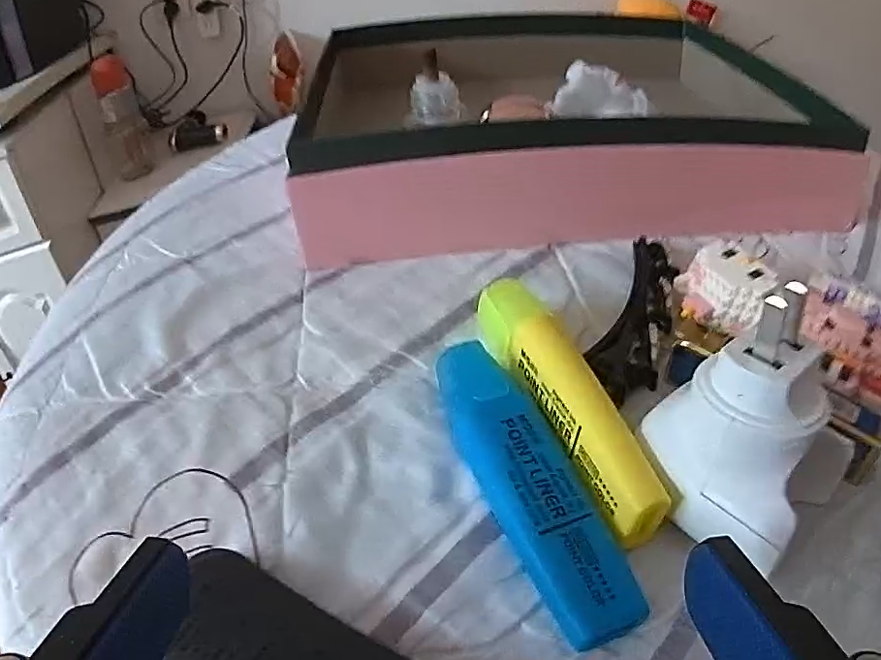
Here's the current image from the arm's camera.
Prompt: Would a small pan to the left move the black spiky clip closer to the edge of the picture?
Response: yes

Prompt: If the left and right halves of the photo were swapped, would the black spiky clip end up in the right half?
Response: no

